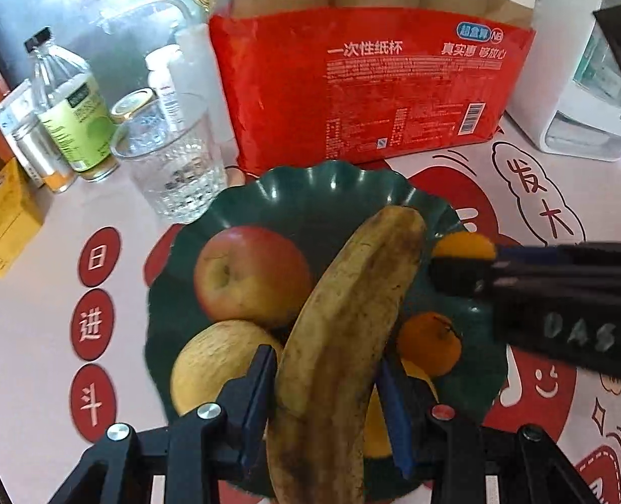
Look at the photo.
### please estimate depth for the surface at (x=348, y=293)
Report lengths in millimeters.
Somewhere near 101 millimeters.

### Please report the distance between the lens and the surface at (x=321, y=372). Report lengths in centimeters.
It's 9.3 centimeters away.

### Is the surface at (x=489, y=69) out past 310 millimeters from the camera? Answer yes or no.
no

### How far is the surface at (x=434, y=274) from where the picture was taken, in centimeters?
Roughly 13.8 centimeters from the viewpoint.

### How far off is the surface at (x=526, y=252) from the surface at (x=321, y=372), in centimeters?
Approximately 11.9 centimeters.

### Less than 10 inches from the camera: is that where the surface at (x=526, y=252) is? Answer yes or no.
yes

